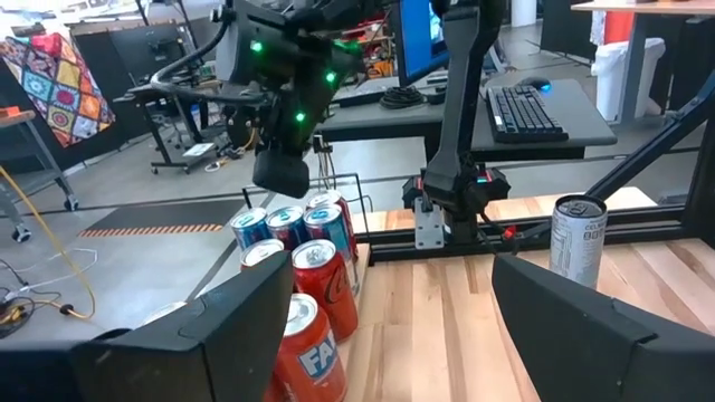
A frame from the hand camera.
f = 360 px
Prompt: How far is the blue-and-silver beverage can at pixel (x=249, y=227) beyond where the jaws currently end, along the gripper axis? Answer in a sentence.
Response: The approach depth from the fingertips to the blue-and-silver beverage can at pixel (x=249, y=227) is about 14 in.

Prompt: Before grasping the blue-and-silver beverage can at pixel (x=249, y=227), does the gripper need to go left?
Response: Yes

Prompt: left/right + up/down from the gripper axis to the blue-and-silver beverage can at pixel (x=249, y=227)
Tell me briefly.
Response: You'd move 6 in to the left and 6 in down.

